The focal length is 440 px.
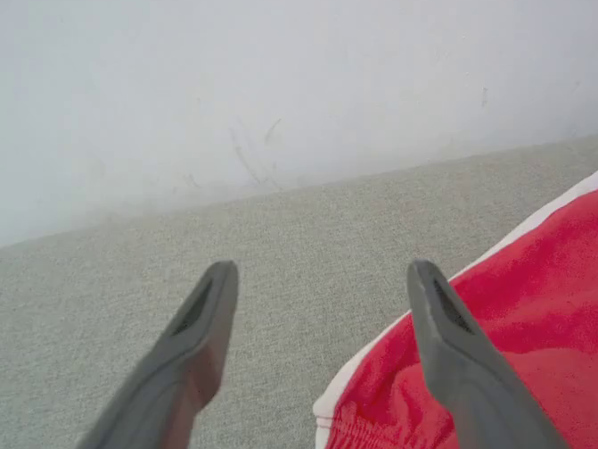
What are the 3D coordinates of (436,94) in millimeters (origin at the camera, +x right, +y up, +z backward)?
(138, 132, -428)

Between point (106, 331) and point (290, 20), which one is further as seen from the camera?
point (290, 20)

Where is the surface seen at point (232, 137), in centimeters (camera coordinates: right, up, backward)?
(-6.6, 8.6, -44.3)

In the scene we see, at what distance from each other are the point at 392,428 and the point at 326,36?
325 millimetres

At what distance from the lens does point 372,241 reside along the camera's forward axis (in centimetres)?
28.3

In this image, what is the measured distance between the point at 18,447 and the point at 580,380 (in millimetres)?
257

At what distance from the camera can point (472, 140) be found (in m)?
0.470

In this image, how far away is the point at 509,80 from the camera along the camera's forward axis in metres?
0.424

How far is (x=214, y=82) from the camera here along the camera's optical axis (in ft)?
1.317

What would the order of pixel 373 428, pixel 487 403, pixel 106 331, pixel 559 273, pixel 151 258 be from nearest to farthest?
pixel 487 403 → pixel 373 428 → pixel 559 273 → pixel 106 331 → pixel 151 258

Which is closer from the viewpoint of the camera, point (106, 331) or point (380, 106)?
point (106, 331)

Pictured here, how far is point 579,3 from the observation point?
376 millimetres

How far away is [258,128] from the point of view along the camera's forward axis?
43.8 centimetres

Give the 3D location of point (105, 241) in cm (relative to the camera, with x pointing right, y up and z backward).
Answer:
(-14.7, -1.3, -34.9)

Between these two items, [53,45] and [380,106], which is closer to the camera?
[53,45]

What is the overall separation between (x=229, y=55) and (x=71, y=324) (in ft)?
0.810

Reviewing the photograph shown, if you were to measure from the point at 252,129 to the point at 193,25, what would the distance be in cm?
11.0

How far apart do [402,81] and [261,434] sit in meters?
0.339

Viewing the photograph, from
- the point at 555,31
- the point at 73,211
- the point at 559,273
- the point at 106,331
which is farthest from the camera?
the point at 73,211

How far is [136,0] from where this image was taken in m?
0.350

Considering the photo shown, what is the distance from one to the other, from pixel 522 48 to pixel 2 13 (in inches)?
17.81

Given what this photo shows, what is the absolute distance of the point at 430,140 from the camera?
46.6 centimetres

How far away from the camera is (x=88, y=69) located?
383 mm
